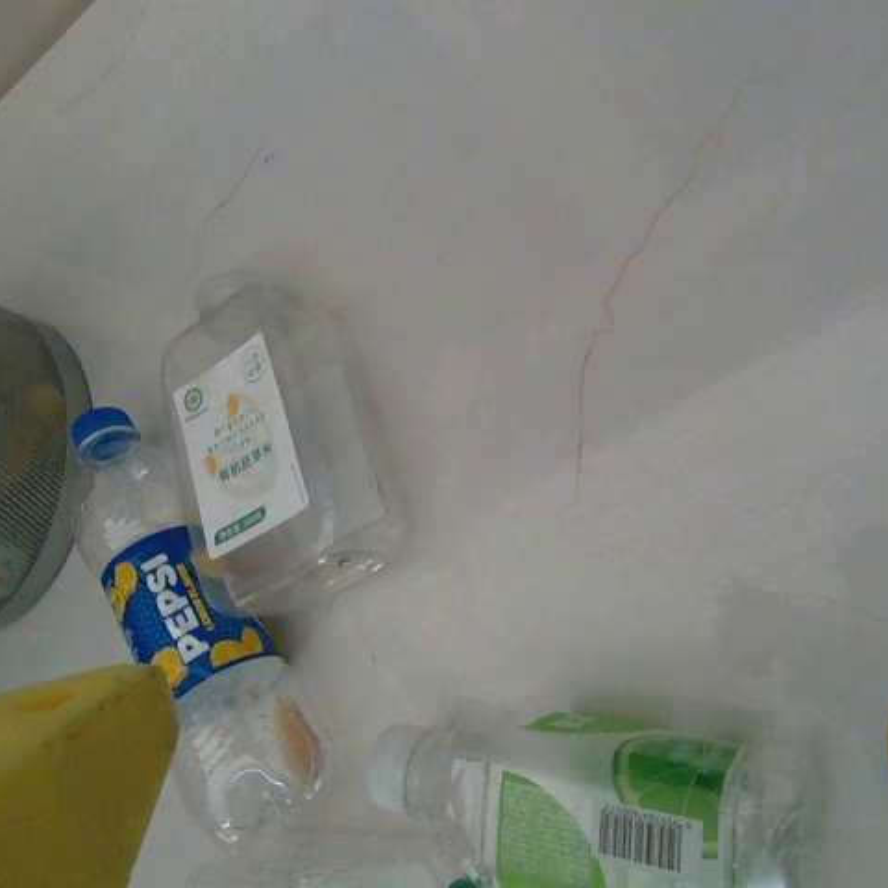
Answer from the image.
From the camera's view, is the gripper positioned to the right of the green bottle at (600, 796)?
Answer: No
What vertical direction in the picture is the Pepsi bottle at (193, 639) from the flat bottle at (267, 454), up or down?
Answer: down
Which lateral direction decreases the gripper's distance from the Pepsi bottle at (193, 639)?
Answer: left
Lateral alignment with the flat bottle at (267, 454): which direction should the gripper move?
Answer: left
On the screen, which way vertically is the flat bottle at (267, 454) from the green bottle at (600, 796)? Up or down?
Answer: up
